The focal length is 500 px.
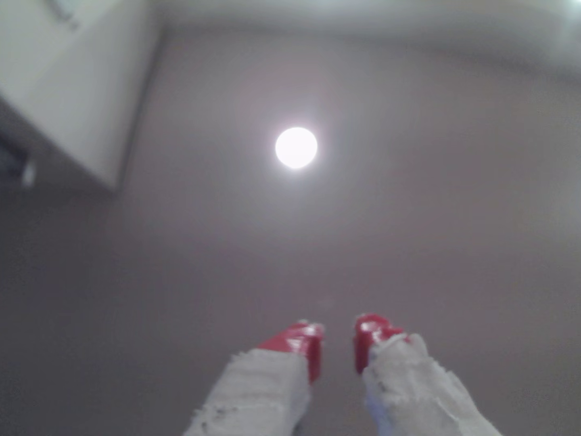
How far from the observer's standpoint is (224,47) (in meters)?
0.709

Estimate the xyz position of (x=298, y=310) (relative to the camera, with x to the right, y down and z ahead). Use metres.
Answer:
(0.010, 0.118, 0.631)

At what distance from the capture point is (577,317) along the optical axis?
60.6 cm

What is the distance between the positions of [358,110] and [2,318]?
64.4 centimetres

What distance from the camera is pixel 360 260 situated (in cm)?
64.0

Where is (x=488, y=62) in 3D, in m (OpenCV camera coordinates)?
(0.305, -0.244, 0.687)

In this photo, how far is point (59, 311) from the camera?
2.142 ft

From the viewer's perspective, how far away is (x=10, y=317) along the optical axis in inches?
25.91

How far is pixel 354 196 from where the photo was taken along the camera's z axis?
65.7 centimetres

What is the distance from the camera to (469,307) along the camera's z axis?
61.9 cm

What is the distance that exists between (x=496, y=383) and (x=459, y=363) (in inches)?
2.59

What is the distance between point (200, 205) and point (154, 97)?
0.608ft

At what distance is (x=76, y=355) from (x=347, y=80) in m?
0.563

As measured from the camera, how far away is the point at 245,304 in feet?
2.090

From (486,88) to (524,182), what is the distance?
0.503 ft

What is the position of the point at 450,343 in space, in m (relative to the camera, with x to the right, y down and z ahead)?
(0.209, 0.165, 0.611)

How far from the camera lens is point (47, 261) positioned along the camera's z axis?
2.193ft

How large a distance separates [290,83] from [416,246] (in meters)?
0.289
